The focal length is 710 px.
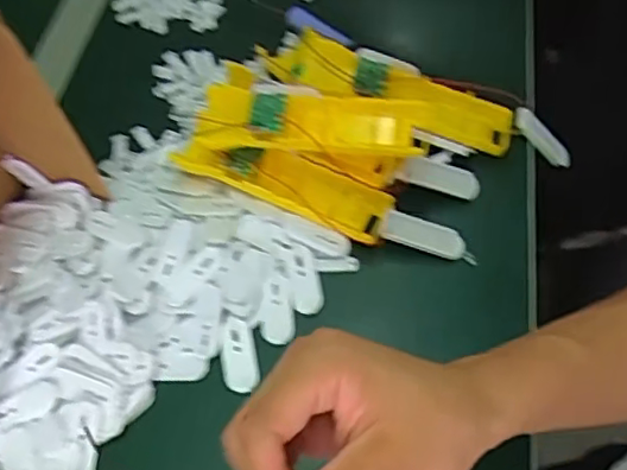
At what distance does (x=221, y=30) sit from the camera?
630 millimetres

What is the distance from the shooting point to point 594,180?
2.295ft

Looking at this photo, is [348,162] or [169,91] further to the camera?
[169,91]

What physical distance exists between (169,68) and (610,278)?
518mm

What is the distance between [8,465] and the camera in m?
0.419

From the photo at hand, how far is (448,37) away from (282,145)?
43.1cm

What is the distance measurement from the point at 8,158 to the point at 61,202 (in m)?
0.044

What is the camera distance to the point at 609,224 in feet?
2.373

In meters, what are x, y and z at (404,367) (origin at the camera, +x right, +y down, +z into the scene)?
(0.038, 0.056, 0.297)

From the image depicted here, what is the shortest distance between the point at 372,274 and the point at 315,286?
0.042m

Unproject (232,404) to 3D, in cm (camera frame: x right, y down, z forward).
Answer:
(-5.1, 10.7, 44.4)

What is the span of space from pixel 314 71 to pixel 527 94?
0.521 meters

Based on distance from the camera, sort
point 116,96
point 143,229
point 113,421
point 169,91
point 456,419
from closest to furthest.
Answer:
point 456,419 → point 113,421 → point 143,229 → point 169,91 → point 116,96

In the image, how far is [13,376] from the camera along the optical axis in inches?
17.31

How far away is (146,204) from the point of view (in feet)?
1.655

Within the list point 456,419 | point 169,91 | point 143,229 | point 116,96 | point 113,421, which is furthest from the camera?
point 116,96

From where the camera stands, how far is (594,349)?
0.356 meters

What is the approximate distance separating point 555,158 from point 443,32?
33.0 centimetres

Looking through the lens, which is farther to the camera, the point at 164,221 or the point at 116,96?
the point at 116,96

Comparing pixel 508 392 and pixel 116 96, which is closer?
pixel 508 392

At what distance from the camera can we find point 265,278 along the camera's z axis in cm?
47.9

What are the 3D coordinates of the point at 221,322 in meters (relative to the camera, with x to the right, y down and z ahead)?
(-0.061, 0.058, 0.466)

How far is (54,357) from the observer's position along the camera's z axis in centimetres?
44.4
